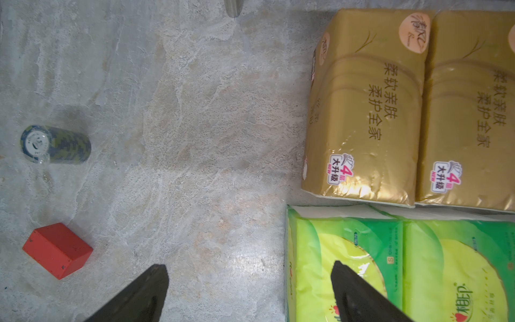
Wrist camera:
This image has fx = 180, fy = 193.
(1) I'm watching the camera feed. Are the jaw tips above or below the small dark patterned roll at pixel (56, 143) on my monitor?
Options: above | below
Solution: below
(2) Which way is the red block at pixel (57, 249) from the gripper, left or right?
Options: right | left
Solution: left
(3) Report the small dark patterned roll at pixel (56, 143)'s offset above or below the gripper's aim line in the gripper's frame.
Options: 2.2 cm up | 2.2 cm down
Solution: 2.2 cm up
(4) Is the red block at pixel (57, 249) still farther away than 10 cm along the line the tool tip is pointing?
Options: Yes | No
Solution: No
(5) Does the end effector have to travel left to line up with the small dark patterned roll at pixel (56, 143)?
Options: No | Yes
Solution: Yes
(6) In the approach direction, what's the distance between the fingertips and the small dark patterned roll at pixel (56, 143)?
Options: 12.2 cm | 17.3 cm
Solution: 12.2 cm
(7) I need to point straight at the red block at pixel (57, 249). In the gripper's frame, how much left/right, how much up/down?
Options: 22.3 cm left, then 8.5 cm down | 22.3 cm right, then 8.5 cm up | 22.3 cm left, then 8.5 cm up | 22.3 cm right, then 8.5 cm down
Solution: 22.3 cm left, then 8.5 cm down
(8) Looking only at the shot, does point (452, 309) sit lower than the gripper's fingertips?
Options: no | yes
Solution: yes
